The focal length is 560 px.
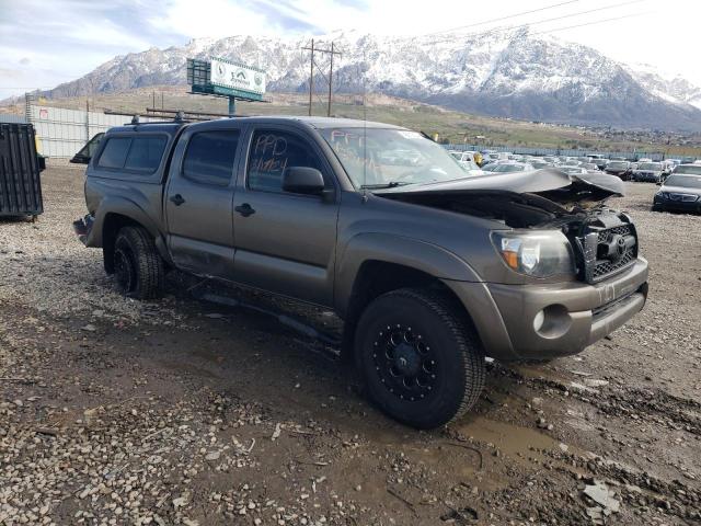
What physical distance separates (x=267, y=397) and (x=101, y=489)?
1291 millimetres

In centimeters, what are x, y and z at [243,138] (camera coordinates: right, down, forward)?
(-89, -104, 469)

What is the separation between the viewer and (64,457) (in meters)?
3.15

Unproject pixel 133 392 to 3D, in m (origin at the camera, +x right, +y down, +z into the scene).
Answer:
(-1.53, 0.91, 3.95)

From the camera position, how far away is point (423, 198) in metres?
3.62

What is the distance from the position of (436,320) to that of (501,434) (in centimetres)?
88

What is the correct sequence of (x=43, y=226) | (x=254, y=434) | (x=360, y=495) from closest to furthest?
(x=360, y=495) → (x=254, y=434) → (x=43, y=226)

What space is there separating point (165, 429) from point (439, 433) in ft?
5.58

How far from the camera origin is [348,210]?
12.6ft

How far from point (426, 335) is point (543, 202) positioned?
1101 millimetres

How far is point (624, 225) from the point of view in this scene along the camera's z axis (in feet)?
13.3

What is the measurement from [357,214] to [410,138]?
139cm

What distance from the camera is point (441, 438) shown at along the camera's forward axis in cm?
347

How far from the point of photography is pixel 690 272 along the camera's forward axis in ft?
28.5

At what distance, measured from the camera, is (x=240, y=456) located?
3.22m

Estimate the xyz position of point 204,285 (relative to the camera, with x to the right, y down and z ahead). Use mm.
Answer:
(-1540, 236, 5922)

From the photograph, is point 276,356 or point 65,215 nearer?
point 276,356

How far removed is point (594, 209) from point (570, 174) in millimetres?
402

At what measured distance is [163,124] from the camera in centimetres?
571

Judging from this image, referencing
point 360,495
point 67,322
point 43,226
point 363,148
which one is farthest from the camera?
point 43,226

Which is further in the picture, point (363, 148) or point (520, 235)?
point (363, 148)

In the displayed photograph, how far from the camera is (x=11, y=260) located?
765 centimetres
